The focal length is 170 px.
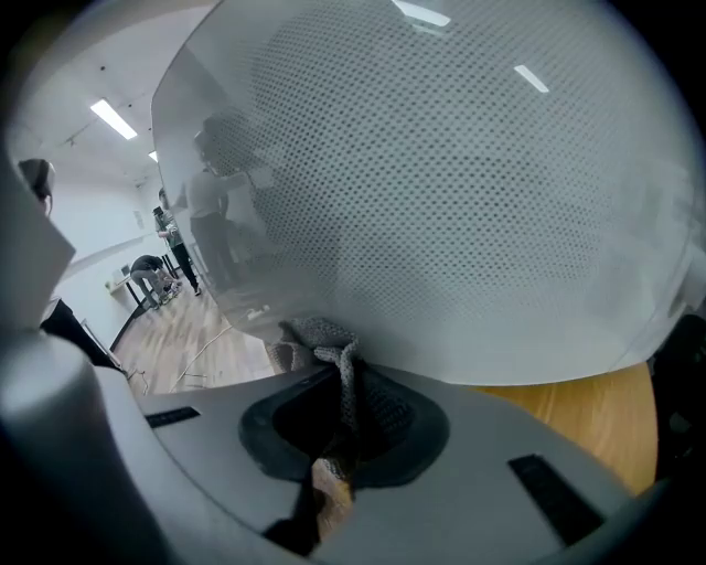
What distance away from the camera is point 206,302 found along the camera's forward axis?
1911 millimetres

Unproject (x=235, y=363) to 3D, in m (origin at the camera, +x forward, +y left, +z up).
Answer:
(1.060, 0.891, -0.625)

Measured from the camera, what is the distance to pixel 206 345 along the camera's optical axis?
47.98 inches

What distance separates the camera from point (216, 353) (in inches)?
44.88

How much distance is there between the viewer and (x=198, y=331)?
1.401 metres

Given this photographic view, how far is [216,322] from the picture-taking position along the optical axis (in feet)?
4.888

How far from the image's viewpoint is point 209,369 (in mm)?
1005

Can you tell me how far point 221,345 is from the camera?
47.90 inches

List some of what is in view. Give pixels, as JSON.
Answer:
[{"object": "dotted glass door", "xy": [442, 188]}, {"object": "grey knitted cloth", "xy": [331, 353]}]

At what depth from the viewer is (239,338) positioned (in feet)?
4.208
